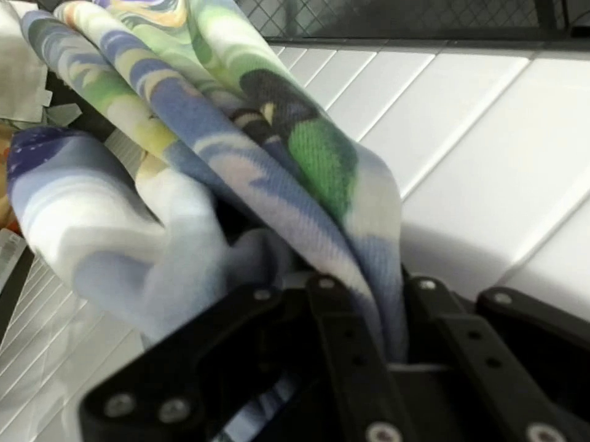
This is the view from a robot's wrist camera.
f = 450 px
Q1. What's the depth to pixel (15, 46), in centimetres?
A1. 113.0 cm

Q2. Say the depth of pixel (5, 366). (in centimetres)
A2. 59.6 cm

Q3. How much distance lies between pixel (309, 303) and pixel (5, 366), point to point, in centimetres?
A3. 64.7 cm

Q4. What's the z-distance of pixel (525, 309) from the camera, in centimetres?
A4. 11.9 cm

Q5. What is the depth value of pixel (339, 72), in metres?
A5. 0.396 m

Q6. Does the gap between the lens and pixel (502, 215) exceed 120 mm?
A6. Yes

